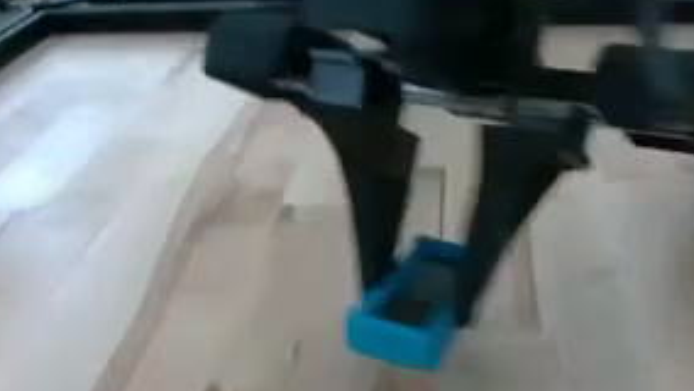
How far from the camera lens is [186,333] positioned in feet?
1.126

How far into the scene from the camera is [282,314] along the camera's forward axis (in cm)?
35.0

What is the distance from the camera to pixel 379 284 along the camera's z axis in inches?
11.44

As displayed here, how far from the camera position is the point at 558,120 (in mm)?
255

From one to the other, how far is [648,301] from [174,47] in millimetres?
504

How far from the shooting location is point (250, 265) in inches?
15.33

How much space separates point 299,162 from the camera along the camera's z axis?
49.0cm

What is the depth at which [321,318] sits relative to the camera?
34.3cm

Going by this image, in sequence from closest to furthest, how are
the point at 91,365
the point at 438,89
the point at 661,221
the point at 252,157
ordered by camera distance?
the point at 438,89 < the point at 91,365 < the point at 661,221 < the point at 252,157

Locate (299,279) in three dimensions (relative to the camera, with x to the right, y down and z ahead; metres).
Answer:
(-0.021, 0.040, 0.374)

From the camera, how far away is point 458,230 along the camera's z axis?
40.2 centimetres

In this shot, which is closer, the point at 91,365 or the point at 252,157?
the point at 91,365

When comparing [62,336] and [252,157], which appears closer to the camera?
[62,336]

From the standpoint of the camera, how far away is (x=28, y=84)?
66.4cm

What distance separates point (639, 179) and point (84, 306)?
0.964 ft

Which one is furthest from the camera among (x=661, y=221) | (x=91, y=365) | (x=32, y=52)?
(x=32, y=52)

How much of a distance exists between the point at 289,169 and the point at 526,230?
0.156 m

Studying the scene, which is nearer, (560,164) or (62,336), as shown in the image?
(560,164)

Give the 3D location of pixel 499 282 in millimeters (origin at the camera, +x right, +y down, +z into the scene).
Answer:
(70, 40, 355)

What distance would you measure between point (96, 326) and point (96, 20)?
49.3 cm

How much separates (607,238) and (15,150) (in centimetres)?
37.9

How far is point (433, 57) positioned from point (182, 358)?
0.544ft

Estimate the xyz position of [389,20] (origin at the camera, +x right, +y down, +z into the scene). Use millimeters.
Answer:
(13, -47, 226)
